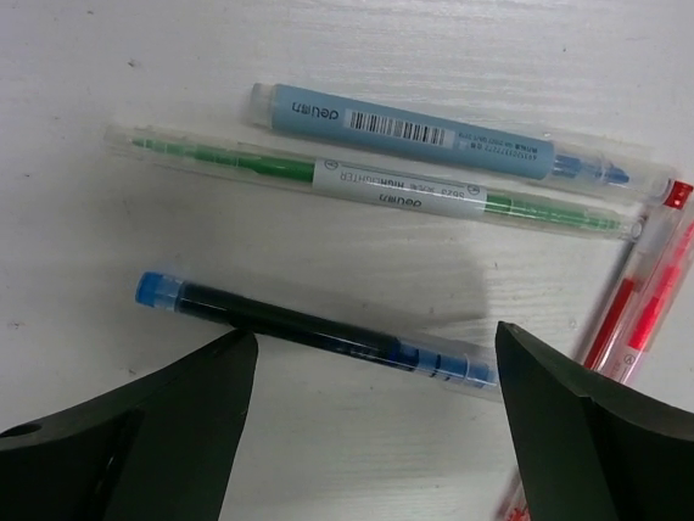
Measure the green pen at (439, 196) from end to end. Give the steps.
Physical size ~ 15.8 cm
Endpoints: (105, 137), (639, 232)
Apparent size = sqrt((639 - 105)**2 + (232 - 137)**2) = 542 px
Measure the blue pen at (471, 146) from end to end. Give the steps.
Physical size ~ 12.7 cm
Endpoints: (251, 101), (670, 188)
Apparent size = sqrt((670 - 251)**2 + (188 - 101)**2) = 428 px
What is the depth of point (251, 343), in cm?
14.4
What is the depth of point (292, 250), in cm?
14.2
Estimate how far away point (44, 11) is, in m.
0.111
